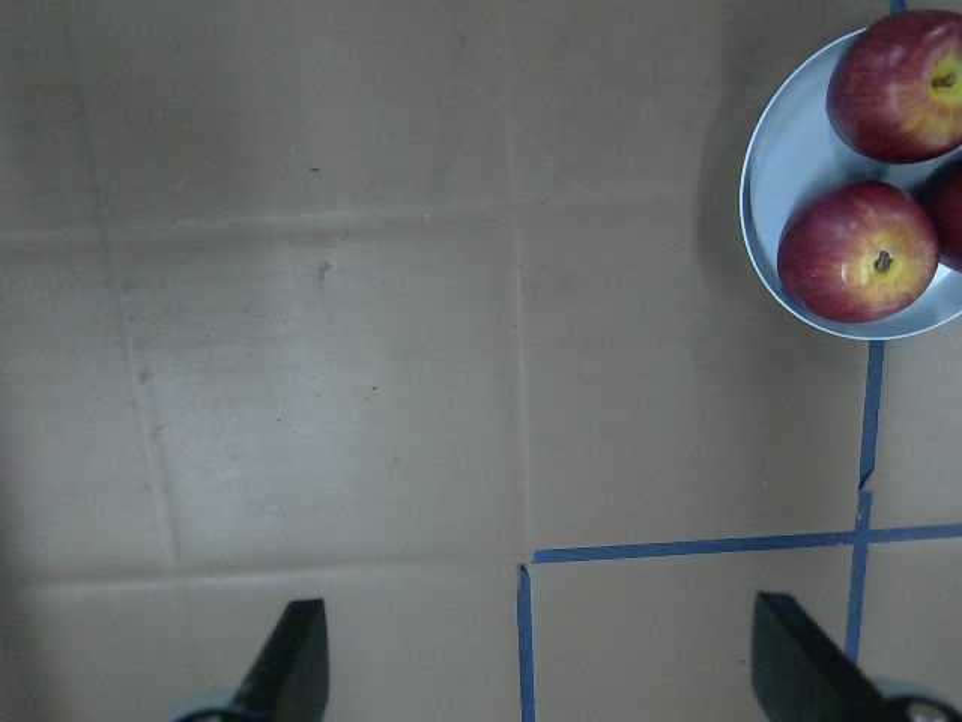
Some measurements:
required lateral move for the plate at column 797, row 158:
right
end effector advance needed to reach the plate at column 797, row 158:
277 mm
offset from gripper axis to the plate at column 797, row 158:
174 mm to the right, 153 mm up
